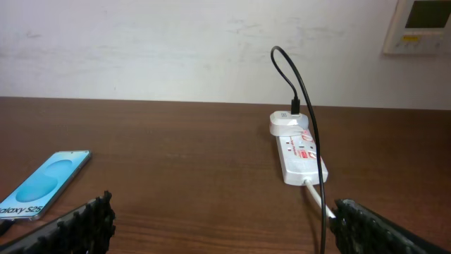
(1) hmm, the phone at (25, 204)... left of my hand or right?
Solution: left
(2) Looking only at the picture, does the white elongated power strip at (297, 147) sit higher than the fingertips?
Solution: yes
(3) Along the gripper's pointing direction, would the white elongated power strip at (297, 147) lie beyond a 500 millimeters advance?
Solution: no
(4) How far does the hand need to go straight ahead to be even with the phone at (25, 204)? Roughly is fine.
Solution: about 16 centimeters
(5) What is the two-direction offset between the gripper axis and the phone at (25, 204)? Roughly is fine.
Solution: 27 centimeters to the left; 15 centimeters down
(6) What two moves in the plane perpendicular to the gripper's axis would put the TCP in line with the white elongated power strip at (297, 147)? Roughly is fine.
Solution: 12 centimeters to the right; 12 centimeters down
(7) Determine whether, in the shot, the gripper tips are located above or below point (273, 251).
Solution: above
